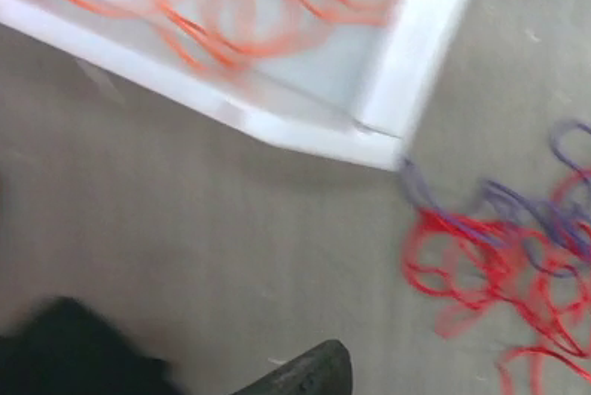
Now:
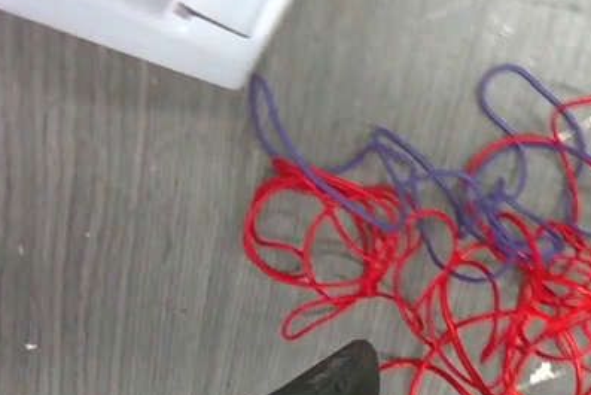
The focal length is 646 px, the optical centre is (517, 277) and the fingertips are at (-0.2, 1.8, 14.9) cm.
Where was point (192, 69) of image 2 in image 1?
[368, 162]
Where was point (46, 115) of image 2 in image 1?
[279, 204]
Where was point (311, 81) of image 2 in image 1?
[440, 156]
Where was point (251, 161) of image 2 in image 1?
[406, 216]
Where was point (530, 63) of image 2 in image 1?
[587, 119]
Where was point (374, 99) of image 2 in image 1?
[482, 161]
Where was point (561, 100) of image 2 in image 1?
out of view
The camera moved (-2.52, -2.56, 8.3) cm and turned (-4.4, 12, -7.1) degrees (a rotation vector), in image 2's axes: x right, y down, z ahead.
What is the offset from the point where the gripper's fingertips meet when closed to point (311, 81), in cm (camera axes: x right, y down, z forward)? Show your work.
Same point in image 1: (440, 156)
Lens distortion: small
With the camera's turn undone = (440, 156) rotated by (4.4, -12, 7.1) degrees = (315, 79)
Disparity in x = 315 - 311 = 4 px, too small to triangulate
Depth ~ 21.0 cm
Right of the camera = (x - centre x) * depth / focal length = (311 - 517) * 21.0 / 646 = -6.7 cm
Down from the camera = (y - centre y) * depth / focal length = (81 - 277) * 21.0 / 646 = -6.4 cm
Offset = (right, down, depth) - fingertips = (-6.7, -6.4, 21.0) - (-0.2, 1.8, 14.9) = (-6.5, -8.2, 6.1) cm
Would the fingertips close on that exact spot? no
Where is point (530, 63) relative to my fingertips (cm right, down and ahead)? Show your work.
Same point in image 1: (587, 119)
Lens distortion: small
With the camera's turn undone = (587, 119) rotated by (4.4, -12, 7.1) degrees = (474, 68)
Disparity in x = 474 - 530 = -56 px
Pixels from centre = 474 - 517 = -43 px
Depth = (focal length * move right - pixels from centre * move ahead) / disparity = (646 * (-2.52) - (-43) * 8.3) / (-56) = (-1627.92 - (-356.9)) / (-56) = -1271.02 / (-56) = 22.7 cm
Right of the camera = (x - centre x) * depth / focal length = (530 - 517) * 22.7 / 646 = 0.5 cm
Down from the camera = (y - centre y) * depth / focal length = (63 - 277) * 22.7 / 646 = -7.5 cm
Offset = (right, down, depth) - fingertips = (0.5, -7.5, 22.7) - (-0.2, 1.8, 14.9) = (0.7, -9.3, 7.8) cm
Would the fingertips close on that exact spot? no
